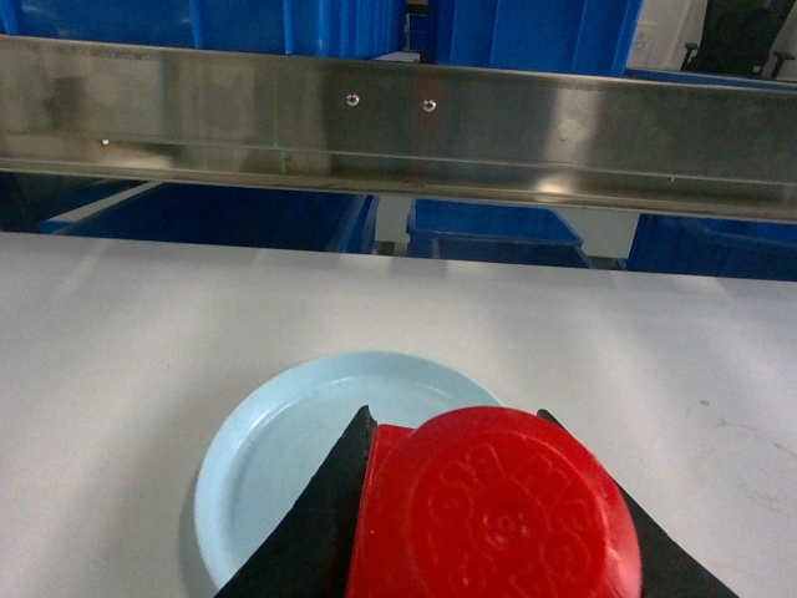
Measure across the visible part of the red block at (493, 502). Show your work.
Physical span ~ 3.5 cm
Endpoints: (361, 502), (625, 502)
Span in pixels = 625 - 361 = 264 px
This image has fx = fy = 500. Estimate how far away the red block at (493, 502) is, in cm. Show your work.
Distance from the camera = focal length * physical span / span in pixels = 500 * 3.5 / 264 = 6.6 cm
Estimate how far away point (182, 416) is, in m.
0.32
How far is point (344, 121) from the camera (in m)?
0.37
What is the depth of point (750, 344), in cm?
42.5
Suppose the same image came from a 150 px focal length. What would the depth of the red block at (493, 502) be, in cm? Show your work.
Distance from the camera = focal length * physical span / span in pixels = 150 * 3.5 / 264 = 2.0 cm
